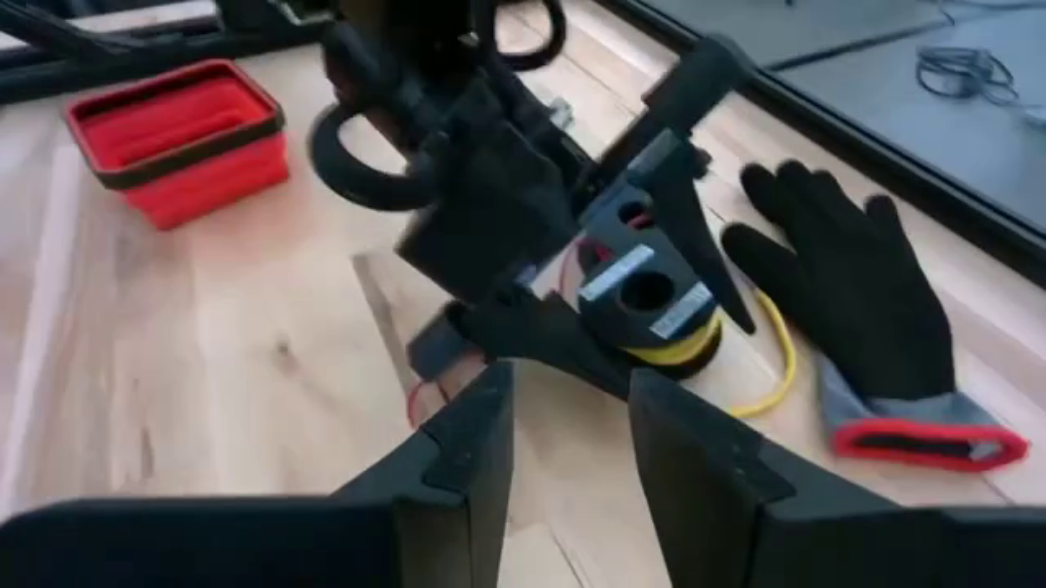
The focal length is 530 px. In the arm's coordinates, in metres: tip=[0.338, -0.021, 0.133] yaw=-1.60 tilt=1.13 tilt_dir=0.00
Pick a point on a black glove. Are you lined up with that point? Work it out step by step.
Black glove: pixel (850, 286)
Spot straight below the gripper: below the picture
Gap right in the picture ≈ 0.161 m
Gap up in the picture ≈ 0.146 m
Picture right, in the arm's axes = (cos(yaw), sin(yaw)) = (cos(-1.60), sin(-1.60)) = (-0.029, -1.000)
Picture up, in the arm's axes = (-sin(yaw), cos(yaw)) = (1.000, -0.029)
Move = gap right * picture right + gap up * picture up = 0.161 * (-0.029, -1.000) + 0.146 * (1.000, -0.029) = (0.141, -0.165) m
New position = tip + move = (0.338, -0.021) + (0.141, -0.165) = (0.479, -0.186) m
Length of the move = sqrt(0.141^2 + (-0.165)^2) = 0.217 m
Lined up (within 0.02 m)? 0.217 >= 0.02, so no
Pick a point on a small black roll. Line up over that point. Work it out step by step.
Small black roll: pixel (651, 307)
Spot straight below the gripper: below the picture
Gap right in the picture ≈ 0.037 m
Gap up in the picture ≈ 0.086 m
Picture right, in the arm's axes = (cos(yaw), sin(yaw)) = (cos(-1.60), sin(-1.60)) = (-0.029, -1.000)
Picture up, in the arm's axes = (-sin(yaw), cos(yaw)) = (1.000, -0.029)
Move = gap right * picture right + gap up * picture up = 0.037 * (-0.029, -1.000) + 0.086 * (1.000, -0.029) = (0.085, -0.039) m
New position = tip + move = (0.338, -0.021) + (0.085, -0.039) = (0.423, -0.060) m
Length of the move = sqrt(0.085^2 + (-0.039)^2) = 0.094 m
Lined up already (within 0.02 m)? 0.094 >= 0.02, so no
